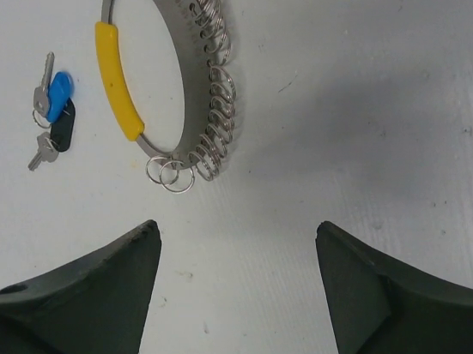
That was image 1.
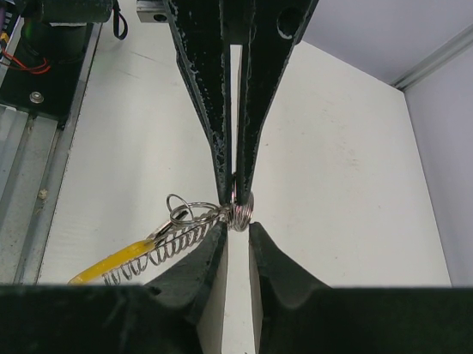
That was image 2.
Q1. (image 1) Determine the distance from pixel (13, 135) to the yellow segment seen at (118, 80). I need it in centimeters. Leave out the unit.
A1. 15.4

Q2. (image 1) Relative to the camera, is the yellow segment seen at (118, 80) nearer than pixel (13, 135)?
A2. Yep

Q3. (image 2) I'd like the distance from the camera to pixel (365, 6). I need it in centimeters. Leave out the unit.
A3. 70.5

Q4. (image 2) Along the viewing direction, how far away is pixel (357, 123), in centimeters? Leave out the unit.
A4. 69.1

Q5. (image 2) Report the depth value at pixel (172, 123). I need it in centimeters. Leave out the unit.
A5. 46.7

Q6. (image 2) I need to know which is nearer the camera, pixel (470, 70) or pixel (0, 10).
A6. pixel (0, 10)

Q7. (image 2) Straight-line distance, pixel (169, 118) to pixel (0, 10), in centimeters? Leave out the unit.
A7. 23.5

